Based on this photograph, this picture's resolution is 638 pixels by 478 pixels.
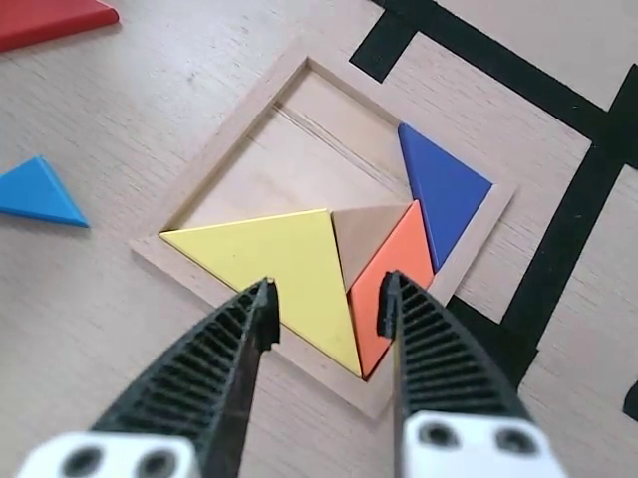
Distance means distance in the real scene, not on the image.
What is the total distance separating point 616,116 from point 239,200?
0.188 metres

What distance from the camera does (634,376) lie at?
195mm

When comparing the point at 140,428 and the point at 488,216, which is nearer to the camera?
the point at 140,428

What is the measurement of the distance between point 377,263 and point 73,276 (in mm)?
122

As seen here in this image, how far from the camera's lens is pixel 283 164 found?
198 mm

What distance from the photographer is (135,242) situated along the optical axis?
18.3cm

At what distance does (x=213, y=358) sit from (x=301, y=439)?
96 mm

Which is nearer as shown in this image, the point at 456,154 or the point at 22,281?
the point at 22,281

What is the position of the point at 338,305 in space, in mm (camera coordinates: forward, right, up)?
(181, 10, -29)

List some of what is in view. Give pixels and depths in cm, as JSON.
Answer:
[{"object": "square wooden tray", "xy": [224, 149], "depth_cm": 19.2}, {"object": "tan triangle", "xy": [371, 238], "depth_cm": 18.8}]

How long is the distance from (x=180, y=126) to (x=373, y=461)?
0.160m

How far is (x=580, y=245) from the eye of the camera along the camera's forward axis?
0.675 ft

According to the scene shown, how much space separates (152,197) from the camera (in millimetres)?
191

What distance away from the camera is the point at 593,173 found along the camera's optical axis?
21.4 centimetres

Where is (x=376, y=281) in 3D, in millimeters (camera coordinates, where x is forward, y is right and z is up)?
(184, 26, -19)

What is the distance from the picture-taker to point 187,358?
0.097 metres

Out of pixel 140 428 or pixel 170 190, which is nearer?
pixel 140 428

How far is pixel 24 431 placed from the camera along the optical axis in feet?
0.548
